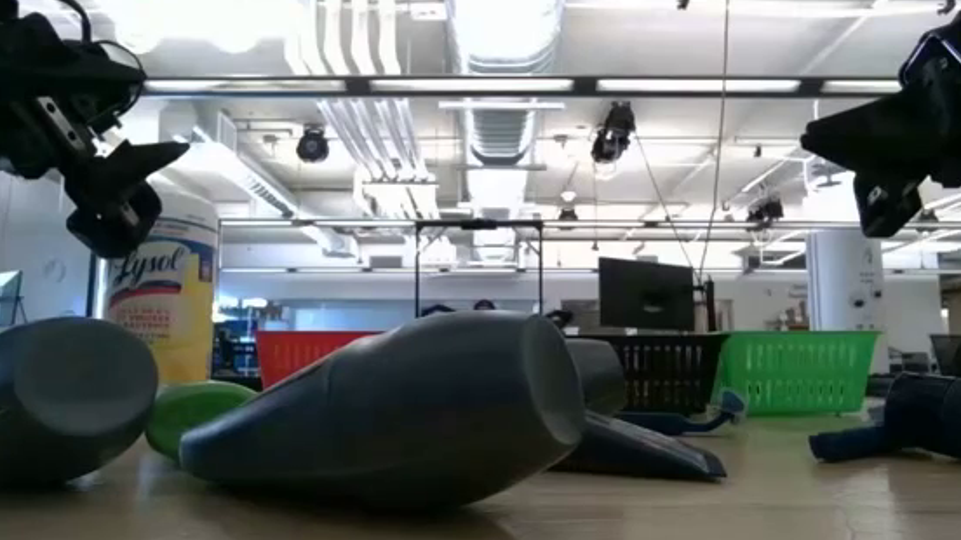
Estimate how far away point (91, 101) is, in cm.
41.5
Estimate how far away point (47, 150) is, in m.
0.373
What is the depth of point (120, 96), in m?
0.432
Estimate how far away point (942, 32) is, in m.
0.387
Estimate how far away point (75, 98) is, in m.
0.406
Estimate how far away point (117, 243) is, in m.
0.423
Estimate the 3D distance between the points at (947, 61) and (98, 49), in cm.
59.9
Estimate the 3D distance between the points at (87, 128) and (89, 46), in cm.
6.0
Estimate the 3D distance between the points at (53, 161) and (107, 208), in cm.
4.1
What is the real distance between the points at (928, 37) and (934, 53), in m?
0.012
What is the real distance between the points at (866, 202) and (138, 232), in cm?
57.5
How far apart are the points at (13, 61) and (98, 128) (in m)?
0.104
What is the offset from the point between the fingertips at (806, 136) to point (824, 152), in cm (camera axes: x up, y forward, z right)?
-1.1, -0.1, 1.1
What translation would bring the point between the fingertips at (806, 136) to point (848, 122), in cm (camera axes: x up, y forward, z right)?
0.5, -1.6, 1.9
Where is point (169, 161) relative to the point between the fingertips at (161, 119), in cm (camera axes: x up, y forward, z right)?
-2.3, 1.5, -0.3
